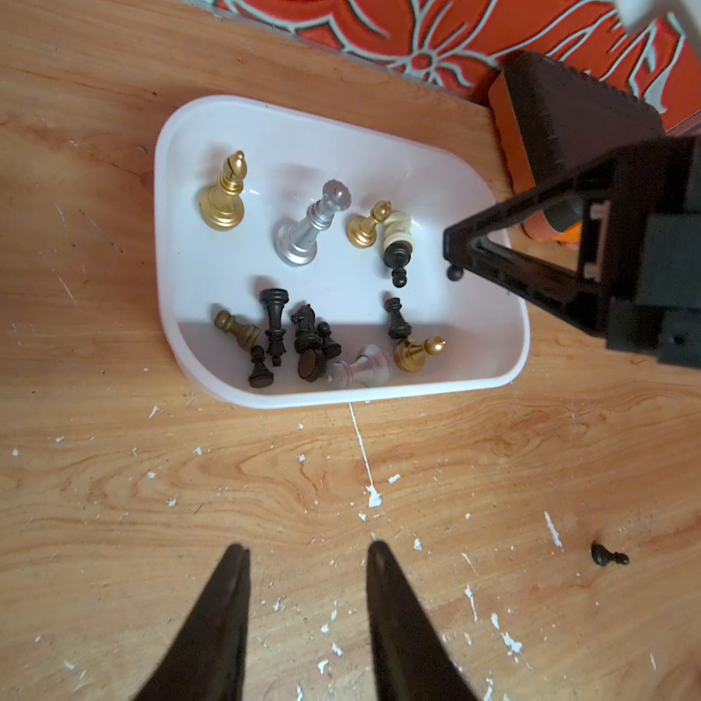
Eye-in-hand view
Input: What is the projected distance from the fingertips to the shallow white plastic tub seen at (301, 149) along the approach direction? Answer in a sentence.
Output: In the gripper's forward direction, the gap from the tips to the shallow white plastic tub seen at (301, 149) measures 21.9 cm.
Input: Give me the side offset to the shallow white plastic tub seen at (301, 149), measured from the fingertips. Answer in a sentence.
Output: The side offset from the fingertips to the shallow white plastic tub seen at (301, 149) works out to 0.3 cm left.
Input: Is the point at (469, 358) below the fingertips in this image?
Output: No.
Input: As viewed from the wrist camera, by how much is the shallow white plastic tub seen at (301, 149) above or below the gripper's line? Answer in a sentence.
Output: Viewed through the wrist-mounted camera, the shallow white plastic tub seen at (301, 149) is displaced vertically from the gripper's boresight by 7.5 cm up.
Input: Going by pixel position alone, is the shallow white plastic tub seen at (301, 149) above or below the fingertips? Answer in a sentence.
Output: In the image, the shallow white plastic tub seen at (301, 149) is above the fingertips.
